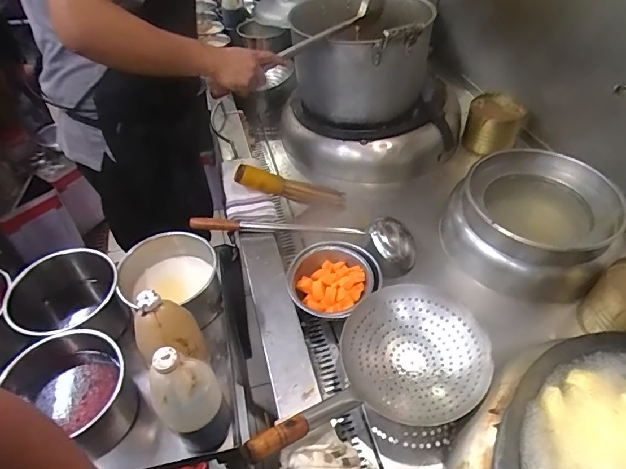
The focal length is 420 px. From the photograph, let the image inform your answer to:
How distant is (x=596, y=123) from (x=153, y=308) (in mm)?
1116

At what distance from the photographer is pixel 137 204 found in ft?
3.915

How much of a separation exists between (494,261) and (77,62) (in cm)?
95.1

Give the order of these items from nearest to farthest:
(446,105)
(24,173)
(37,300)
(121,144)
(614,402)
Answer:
(614,402) → (37,300) → (121,144) → (446,105) → (24,173)

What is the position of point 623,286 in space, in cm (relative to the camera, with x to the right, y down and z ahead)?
(57.2, 9.6, 77.8)

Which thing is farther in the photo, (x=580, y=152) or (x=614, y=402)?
(x=580, y=152)

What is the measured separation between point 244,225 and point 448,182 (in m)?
0.638

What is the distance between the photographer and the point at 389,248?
93.1cm

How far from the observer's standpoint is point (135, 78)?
0.810m

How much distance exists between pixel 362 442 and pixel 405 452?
7.2cm

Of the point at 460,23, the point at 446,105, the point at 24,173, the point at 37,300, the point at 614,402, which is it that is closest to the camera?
the point at 614,402

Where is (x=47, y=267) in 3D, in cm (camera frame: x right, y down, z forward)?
(-46.6, 5.8, 74.2)

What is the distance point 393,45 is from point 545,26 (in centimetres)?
52.3

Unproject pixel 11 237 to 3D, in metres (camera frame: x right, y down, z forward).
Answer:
(-1.097, 0.011, 1.536)

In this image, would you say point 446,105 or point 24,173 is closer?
point 446,105

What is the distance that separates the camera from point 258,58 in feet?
2.880

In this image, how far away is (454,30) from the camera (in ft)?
5.152

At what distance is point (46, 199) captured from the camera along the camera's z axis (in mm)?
1609

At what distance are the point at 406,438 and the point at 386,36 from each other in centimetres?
80.1

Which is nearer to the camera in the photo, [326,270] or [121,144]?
[326,270]

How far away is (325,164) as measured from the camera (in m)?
1.241

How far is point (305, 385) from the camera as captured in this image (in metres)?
0.723

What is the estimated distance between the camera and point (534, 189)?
38.11 inches
